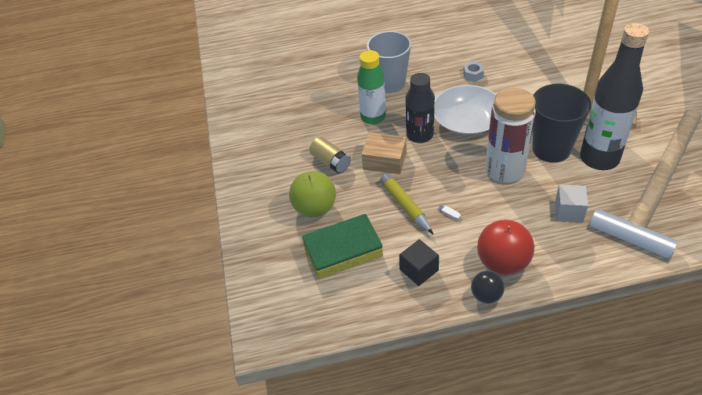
Operator: What is the depth value of the bottle at (615, 103)?
(a) 36.6 inches (b) 25.5 inches (c) 17.7 inches
Robot: a
Operator: What is the depth value of the cup at (392, 64)?
(a) 15.1 inches (b) 30.9 inches (c) 44.1 inches (d) 21.6 inches
Robot: c
Operator: how much farther is the spot at (105, 342) compared to the sponge at (342, 246)
(a) 32.6 inches (b) 21.5 inches (c) 14.2 inches
Robot: a
Operator: camera to the spot at (595, 113) distance pls
(a) 22.3 inches (b) 38.0 inches
Robot: b
Operator: Checking: how far is the spot at (269, 19) from my camera right now?
(a) 34.3 inches (b) 53.1 inches
Robot: b
